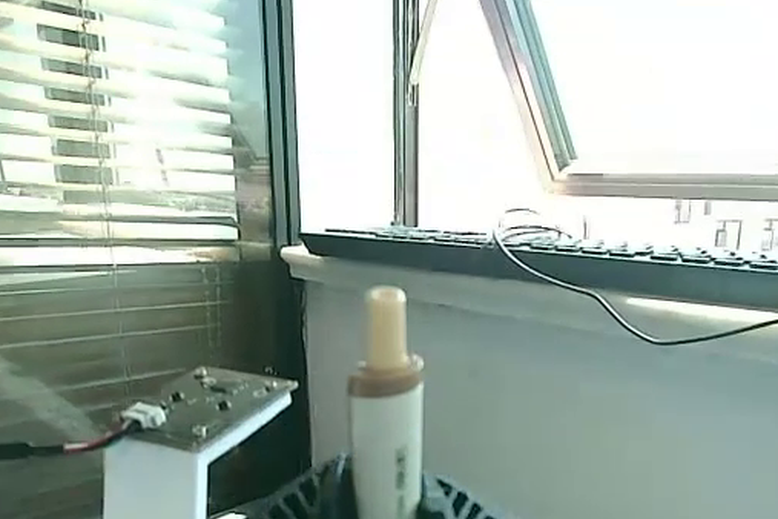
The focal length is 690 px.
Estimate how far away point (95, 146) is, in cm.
62.4
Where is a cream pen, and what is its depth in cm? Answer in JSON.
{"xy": [387, 381], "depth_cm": 11.1}
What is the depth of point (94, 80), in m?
0.612
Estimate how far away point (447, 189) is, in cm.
92.2
